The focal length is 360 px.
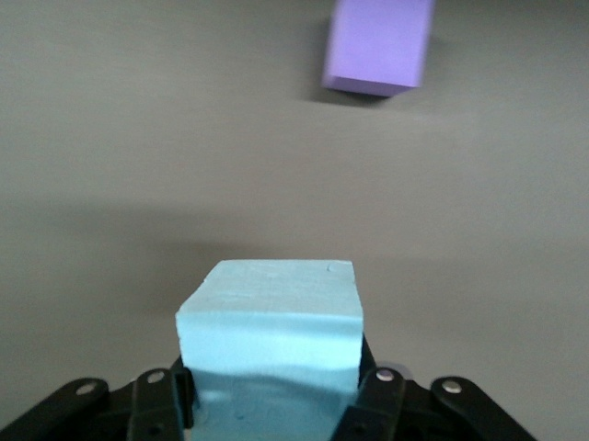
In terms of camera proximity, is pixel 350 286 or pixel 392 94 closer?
pixel 350 286

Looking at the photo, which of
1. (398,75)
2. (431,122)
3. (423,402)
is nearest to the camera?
(423,402)

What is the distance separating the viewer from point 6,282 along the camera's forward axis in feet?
1.098

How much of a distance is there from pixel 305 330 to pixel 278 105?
236 millimetres

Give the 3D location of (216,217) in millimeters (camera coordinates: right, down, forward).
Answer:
(-74, -4, 327)

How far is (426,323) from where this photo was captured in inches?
14.02

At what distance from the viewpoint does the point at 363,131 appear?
0.316 metres

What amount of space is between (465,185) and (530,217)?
0.074 metres

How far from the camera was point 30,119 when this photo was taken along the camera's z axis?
1.001ft

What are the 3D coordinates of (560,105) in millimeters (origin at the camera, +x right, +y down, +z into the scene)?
(236, -105, 316)

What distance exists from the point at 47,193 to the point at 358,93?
29.2 cm

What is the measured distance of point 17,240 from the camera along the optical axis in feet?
1.072

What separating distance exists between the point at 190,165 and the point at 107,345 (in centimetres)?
20.0

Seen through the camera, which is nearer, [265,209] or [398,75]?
[398,75]

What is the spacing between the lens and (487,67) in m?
0.307

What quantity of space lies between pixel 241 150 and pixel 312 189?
7.2 cm

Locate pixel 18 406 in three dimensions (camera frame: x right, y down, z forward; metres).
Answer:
(-0.284, 0.189, 0.362)

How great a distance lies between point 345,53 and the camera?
0.811 ft

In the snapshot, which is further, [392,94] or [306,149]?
[306,149]

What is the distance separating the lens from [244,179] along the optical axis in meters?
0.321

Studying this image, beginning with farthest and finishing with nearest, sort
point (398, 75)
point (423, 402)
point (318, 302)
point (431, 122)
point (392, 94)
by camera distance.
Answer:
point (431, 122)
point (392, 94)
point (398, 75)
point (318, 302)
point (423, 402)

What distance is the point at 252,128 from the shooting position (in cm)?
31.2

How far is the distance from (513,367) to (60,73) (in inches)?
20.27
